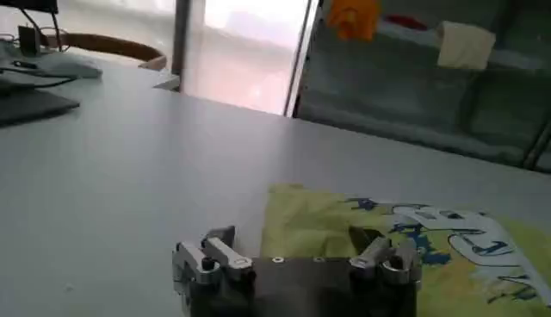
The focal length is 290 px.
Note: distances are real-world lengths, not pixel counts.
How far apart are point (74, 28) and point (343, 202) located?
2025mm

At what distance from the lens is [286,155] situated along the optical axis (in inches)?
16.57

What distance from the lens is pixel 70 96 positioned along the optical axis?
0.46 meters

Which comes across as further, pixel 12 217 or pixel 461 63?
pixel 461 63

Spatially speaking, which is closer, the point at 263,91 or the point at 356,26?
the point at 356,26

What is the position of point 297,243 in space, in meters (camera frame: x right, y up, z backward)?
(0.017, -0.066, -0.230)

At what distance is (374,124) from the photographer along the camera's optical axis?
118.1 cm

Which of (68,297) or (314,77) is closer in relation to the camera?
(68,297)

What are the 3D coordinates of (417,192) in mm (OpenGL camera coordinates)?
(199, -43, -400)

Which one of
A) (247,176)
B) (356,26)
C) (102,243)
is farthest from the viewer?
(356,26)

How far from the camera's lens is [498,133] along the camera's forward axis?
1303mm

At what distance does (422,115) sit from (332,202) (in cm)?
144.8

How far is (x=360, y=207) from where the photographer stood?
30.8 centimetres

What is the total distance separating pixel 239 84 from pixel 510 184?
146.0 cm

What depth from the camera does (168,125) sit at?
43.3 centimetres

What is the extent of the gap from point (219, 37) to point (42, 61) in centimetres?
121.0

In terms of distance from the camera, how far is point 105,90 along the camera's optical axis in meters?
0.53

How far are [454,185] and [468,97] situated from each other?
129.7 centimetres

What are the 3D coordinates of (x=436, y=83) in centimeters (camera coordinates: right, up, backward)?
(83.3, 40.7, -147.3)

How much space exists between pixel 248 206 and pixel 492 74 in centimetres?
159.8

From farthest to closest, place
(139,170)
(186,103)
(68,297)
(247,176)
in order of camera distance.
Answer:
(186,103) → (247,176) → (139,170) → (68,297)

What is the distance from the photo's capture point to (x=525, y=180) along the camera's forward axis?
0.59m

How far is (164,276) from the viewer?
18.1cm
